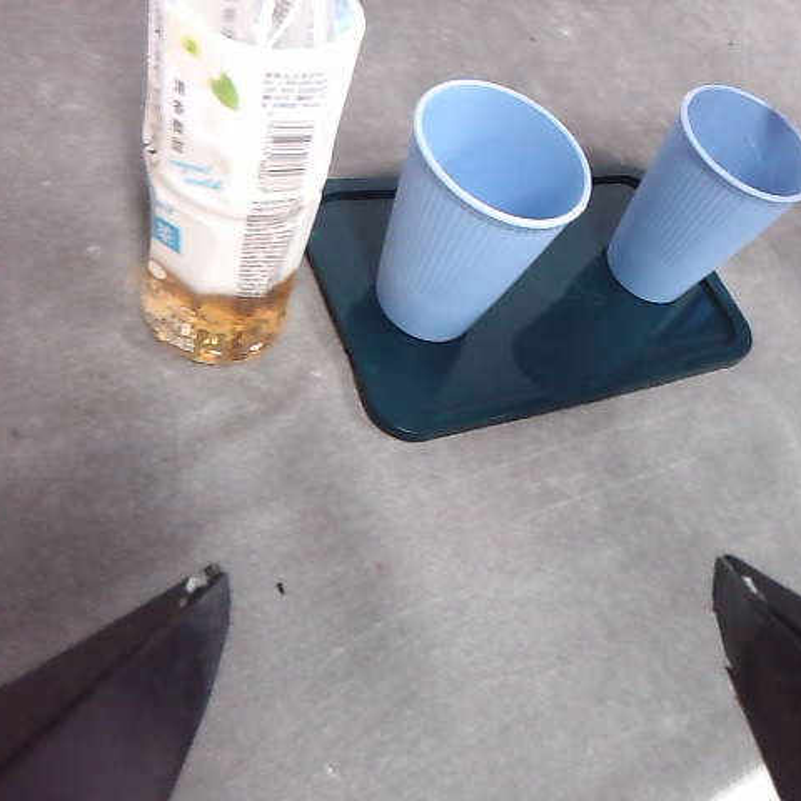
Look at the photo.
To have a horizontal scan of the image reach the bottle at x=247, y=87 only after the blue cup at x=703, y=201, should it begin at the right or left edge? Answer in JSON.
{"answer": "right"}
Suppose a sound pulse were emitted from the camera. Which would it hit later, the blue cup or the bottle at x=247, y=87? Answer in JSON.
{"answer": "the blue cup"}
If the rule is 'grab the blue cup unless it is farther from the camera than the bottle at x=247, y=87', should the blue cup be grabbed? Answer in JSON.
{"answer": "no"}
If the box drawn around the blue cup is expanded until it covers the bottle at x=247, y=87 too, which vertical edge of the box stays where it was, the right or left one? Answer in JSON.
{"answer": "right"}
